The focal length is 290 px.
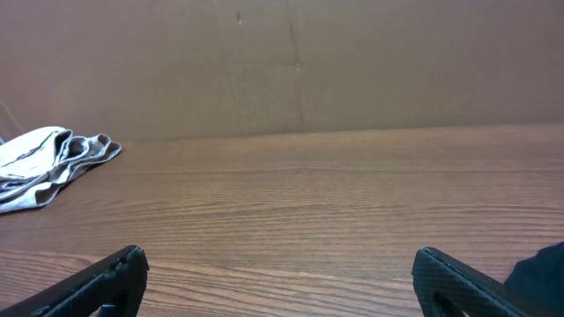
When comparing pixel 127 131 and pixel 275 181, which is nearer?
pixel 275 181

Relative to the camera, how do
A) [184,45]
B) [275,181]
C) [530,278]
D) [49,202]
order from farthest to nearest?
[184,45] > [49,202] > [275,181] > [530,278]

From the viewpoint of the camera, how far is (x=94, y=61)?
0.661 metres

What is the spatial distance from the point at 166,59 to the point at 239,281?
513 mm

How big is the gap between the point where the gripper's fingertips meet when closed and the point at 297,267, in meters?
0.241

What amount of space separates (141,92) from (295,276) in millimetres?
582

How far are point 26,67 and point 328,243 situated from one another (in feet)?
2.760

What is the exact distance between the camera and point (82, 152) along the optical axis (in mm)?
626

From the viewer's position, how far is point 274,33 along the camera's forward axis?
0.563m

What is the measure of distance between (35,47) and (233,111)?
0.495m

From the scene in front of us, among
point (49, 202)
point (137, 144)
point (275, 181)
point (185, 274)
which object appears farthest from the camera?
point (137, 144)

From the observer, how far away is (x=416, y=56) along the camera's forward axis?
1.765 ft

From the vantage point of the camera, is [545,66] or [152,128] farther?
[152,128]

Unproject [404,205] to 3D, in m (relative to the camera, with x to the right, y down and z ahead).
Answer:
(0.168, 0.065, 0.384)

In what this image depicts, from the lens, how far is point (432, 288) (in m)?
0.084

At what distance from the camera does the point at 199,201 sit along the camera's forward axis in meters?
0.462

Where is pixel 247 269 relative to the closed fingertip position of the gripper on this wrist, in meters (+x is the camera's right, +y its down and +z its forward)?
(-0.037, 0.093, 0.231)

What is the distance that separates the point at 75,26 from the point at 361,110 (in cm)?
65.5

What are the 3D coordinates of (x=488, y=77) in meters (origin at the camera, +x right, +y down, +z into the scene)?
(0.394, -0.150, 0.532)

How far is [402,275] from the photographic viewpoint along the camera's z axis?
0.290 m

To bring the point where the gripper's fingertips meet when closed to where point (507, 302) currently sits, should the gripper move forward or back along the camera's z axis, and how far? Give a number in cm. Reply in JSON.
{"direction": "back", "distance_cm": 3.6}

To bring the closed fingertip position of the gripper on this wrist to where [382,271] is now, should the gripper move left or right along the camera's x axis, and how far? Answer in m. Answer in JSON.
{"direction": "right", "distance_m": 0.108}

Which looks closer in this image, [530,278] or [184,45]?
[530,278]

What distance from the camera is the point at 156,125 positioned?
2.352 ft

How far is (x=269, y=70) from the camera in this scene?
60.0 cm

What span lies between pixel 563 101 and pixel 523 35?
0.512 ft

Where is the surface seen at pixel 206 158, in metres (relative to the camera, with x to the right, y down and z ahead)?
(-0.153, 0.002, 0.601)
